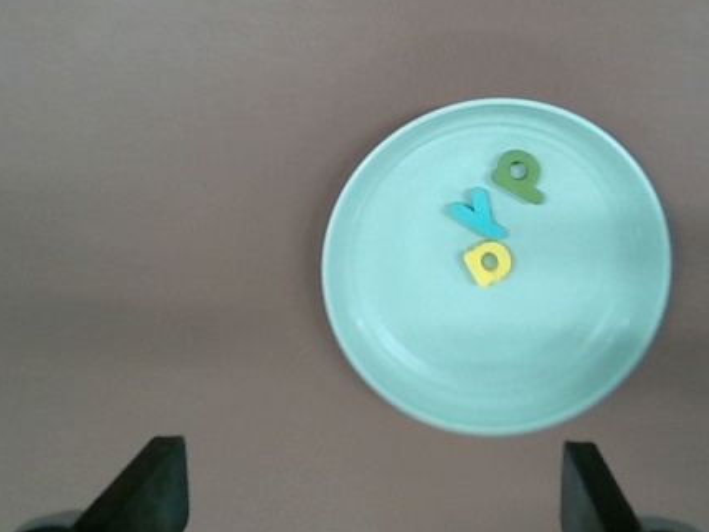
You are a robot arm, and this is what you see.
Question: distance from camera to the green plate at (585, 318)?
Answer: Depth: 38.2cm.

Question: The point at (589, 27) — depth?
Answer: It's 34.3cm away.

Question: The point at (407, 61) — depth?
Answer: I'd say 35.9cm.

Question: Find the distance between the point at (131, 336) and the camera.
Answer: Depth: 42.2cm.

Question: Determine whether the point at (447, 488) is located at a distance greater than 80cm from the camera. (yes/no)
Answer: no

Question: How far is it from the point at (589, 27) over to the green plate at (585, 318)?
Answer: Looks like 17.2cm.

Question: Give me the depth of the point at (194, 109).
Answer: It's 38.0cm away.

